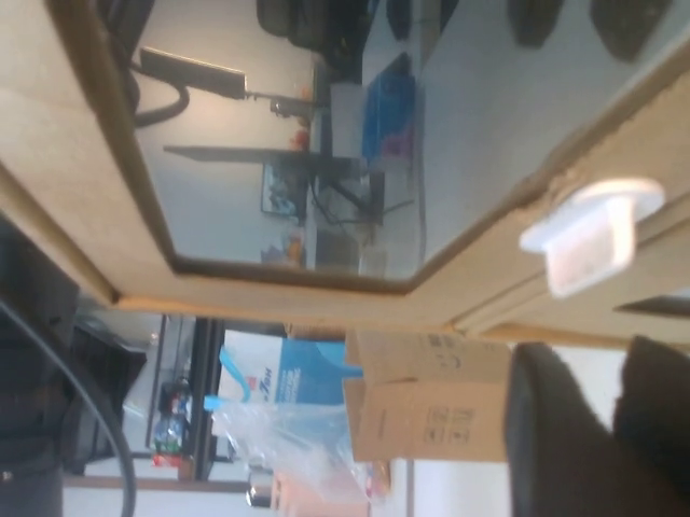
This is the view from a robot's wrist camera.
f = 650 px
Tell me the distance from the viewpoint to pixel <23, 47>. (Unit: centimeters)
About 9.6 centimeters from the camera.
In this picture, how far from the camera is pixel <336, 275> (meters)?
That's 0.213 meters.
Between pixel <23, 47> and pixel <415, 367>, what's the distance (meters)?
~0.487 meters
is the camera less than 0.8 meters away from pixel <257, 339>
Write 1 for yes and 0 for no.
0
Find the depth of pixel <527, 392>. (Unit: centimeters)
9.9 centimeters from the camera.
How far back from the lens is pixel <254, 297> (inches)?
About 9.0 inches.
